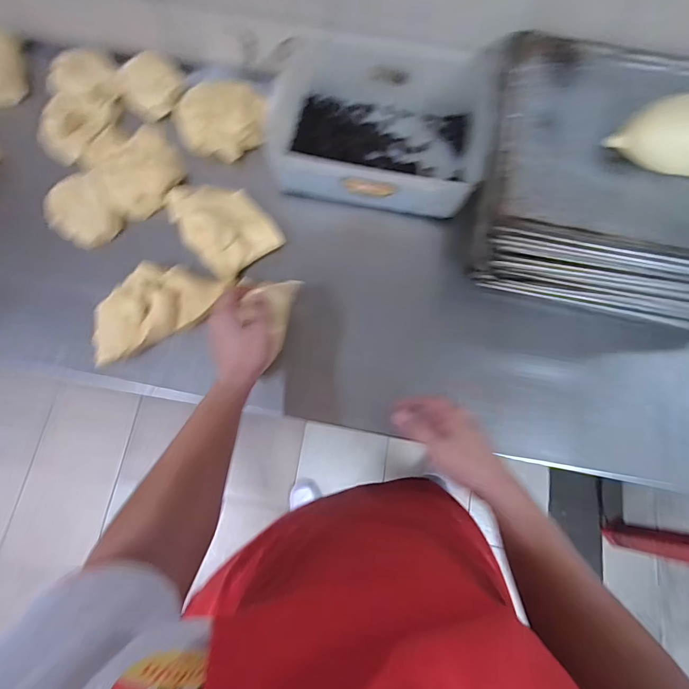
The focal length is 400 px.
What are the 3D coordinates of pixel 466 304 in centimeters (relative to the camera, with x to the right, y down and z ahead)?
(20.8, -6.9, 67.9)

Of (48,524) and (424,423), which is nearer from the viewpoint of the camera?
(424,423)

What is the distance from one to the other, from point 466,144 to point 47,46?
84.7 centimetres

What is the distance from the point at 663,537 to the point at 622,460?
96.4 cm

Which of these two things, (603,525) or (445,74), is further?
(603,525)

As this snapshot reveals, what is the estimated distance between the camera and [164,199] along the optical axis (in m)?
0.689

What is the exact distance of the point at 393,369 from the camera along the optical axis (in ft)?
2.217

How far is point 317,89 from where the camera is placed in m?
0.750

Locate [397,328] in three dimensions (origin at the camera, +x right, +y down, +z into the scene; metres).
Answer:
(0.091, -0.028, 0.685)

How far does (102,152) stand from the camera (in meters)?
0.680

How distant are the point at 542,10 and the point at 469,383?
1.862ft

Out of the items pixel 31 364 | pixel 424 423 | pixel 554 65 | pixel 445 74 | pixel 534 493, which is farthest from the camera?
pixel 31 364

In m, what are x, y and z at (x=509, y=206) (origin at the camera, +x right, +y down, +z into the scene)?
(0.219, -0.183, 0.529)

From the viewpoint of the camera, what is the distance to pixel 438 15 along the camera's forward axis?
633 mm

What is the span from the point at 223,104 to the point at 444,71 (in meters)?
0.395

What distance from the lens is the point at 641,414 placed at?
62.2cm

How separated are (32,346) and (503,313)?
1683 mm

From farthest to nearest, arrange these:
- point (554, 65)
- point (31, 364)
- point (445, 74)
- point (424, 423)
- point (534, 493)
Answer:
point (31, 364)
point (534, 493)
point (445, 74)
point (554, 65)
point (424, 423)

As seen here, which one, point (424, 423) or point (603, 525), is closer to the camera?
point (424, 423)

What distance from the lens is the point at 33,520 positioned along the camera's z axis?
4.660 feet

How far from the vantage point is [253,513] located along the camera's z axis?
1309 millimetres

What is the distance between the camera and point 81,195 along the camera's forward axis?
2.146 feet

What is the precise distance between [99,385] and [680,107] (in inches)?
70.73
